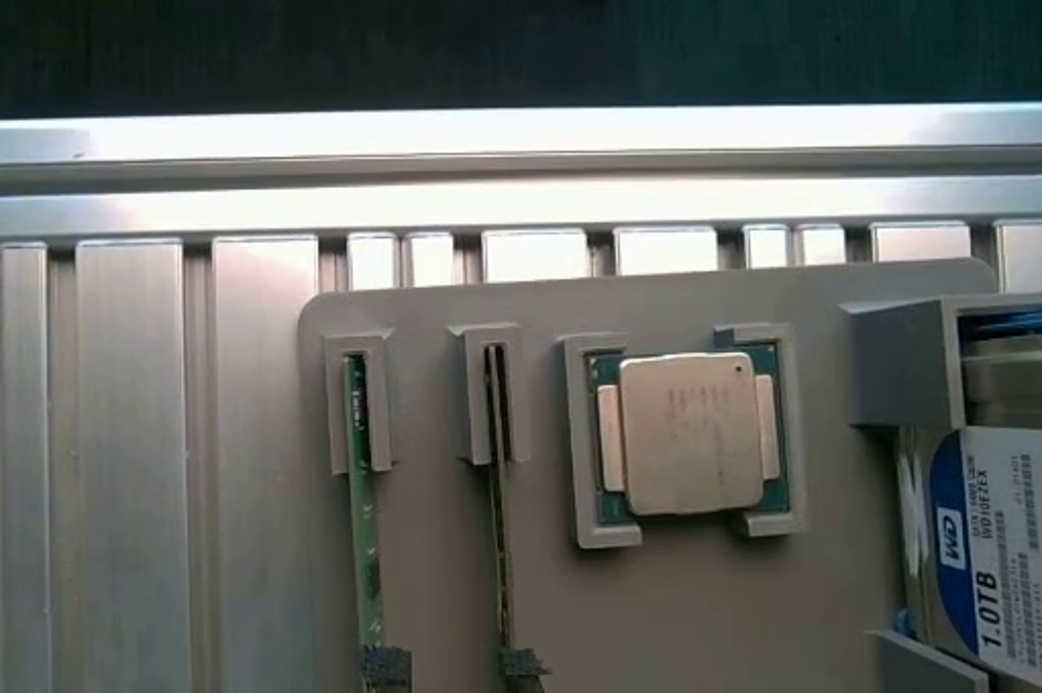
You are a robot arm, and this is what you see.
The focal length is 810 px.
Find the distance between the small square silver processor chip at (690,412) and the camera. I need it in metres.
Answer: approx. 0.217m
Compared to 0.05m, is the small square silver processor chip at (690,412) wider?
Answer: no
